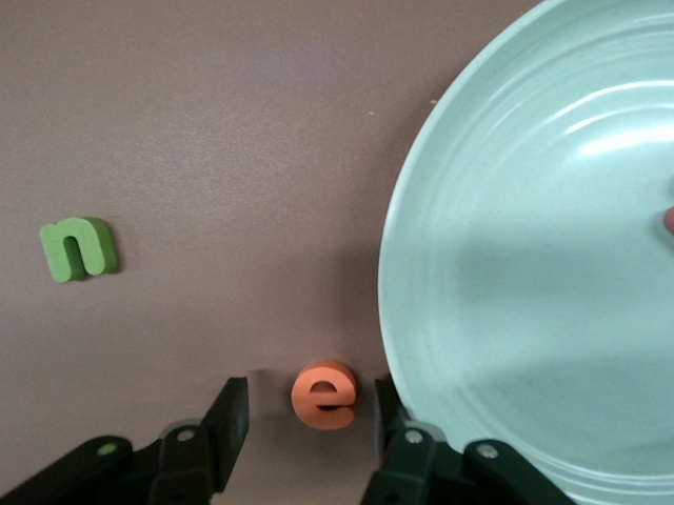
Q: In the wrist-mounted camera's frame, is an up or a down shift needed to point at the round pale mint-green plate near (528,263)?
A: up
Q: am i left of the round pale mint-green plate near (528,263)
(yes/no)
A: yes
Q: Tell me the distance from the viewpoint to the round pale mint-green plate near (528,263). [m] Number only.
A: 0.148
